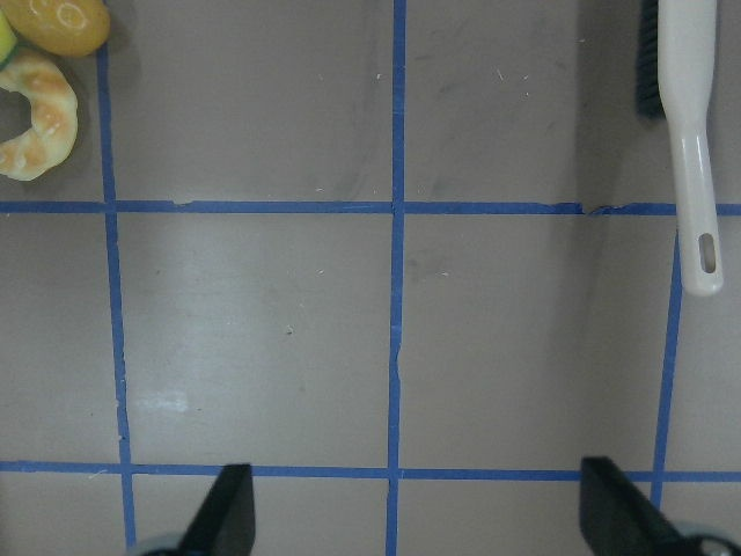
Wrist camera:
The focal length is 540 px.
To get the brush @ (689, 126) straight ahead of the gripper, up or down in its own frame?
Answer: Up
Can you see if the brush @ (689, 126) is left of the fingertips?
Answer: Nope
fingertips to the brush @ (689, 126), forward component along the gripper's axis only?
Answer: About 24.1 cm
